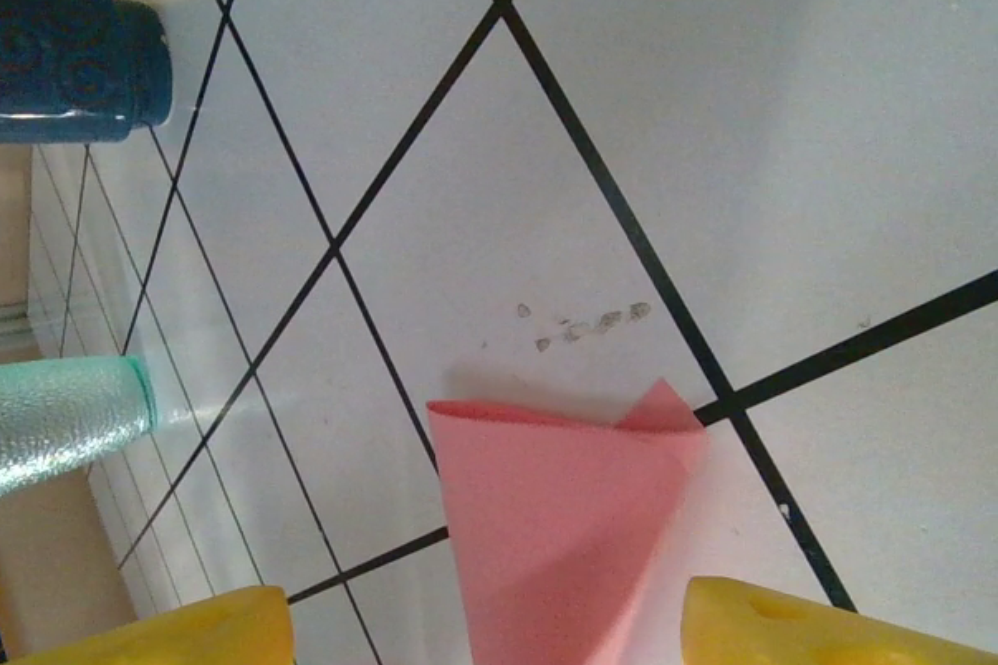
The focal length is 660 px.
To move the dark cup farther from the frame's centre, would a right or left pan of the camera help? Return JSON.
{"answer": "right"}
During a left-to-right gripper sweep in the camera's view, is the dark cup reached before or after the gripper's present spot? Return JSON.
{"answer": "before"}
